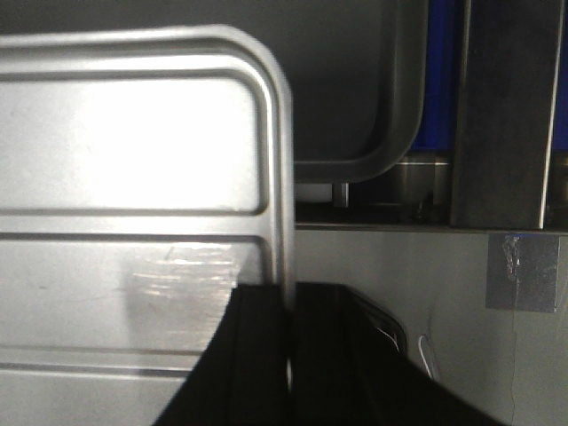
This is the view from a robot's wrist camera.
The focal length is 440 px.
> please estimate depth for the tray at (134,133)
0.123 m
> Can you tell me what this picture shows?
It shows a close view of a ridged, light grey panel or tray on the left, a darker grey tray-like piece behind it, a metal bar with blue beside it, and the dark gripper at the bottom over a pale grey surface.
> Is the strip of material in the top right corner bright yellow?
No, the strip in the top right corner is blue.
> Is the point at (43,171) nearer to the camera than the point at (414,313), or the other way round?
the point at (43,171)
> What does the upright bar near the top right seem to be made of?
It seems to be made of metal.
